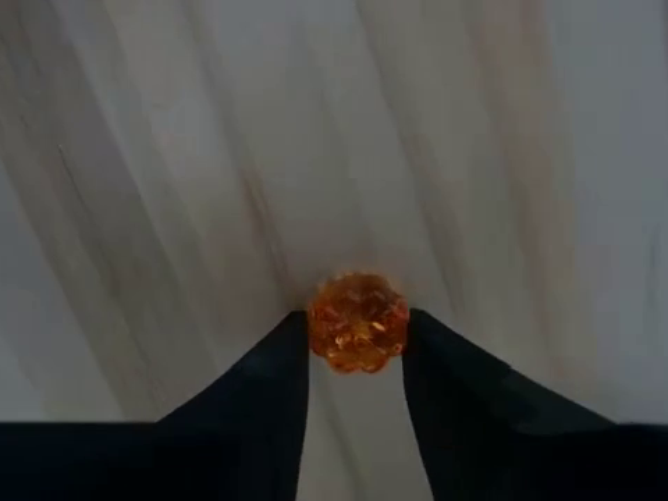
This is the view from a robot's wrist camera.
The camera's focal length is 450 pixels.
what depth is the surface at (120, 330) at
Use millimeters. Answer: 102 mm
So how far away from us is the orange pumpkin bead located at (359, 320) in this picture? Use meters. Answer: 0.097 m
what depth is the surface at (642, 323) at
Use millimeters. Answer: 108 mm
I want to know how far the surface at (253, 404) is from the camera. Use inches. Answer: 2.5 in
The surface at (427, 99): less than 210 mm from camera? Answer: Yes
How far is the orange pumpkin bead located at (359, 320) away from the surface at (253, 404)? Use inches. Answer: 1.5 in
